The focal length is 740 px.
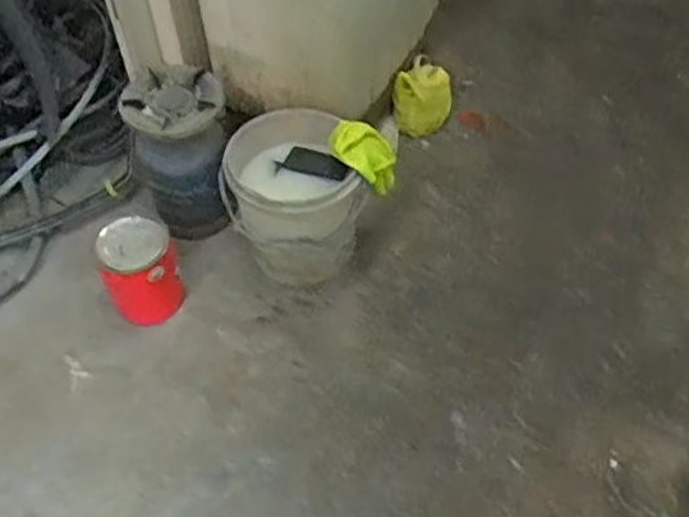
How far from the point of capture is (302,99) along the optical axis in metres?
1.758

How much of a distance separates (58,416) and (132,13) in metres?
0.881

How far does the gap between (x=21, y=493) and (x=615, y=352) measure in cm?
121.8

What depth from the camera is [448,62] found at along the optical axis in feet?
6.678

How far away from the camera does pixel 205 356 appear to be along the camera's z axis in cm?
159.3

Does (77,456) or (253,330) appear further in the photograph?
(253,330)

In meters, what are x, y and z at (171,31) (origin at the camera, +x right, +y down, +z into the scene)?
(-0.390, -0.513, 1.668)

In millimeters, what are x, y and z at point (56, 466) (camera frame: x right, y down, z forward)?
(-562, 406, 1454)

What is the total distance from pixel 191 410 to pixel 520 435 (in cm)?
66.4

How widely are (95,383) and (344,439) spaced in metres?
0.529

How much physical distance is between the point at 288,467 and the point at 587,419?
0.608 m

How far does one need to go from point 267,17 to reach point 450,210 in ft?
2.124

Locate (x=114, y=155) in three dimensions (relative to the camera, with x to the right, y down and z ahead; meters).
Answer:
(-0.555, -0.248, 1.787)

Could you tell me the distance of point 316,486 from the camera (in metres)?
1.414

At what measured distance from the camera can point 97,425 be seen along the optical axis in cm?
151.2

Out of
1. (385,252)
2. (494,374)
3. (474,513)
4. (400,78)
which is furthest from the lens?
(400,78)

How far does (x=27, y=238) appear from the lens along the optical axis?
171.8cm

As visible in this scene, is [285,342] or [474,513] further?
[285,342]

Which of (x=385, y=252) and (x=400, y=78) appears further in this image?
(x=400, y=78)

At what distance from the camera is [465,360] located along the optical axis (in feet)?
5.186

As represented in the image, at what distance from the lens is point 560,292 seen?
168.8 cm

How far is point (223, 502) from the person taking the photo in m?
1.383

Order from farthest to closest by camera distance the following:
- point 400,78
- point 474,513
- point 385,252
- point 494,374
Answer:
point 400,78 → point 385,252 → point 494,374 → point 474,513
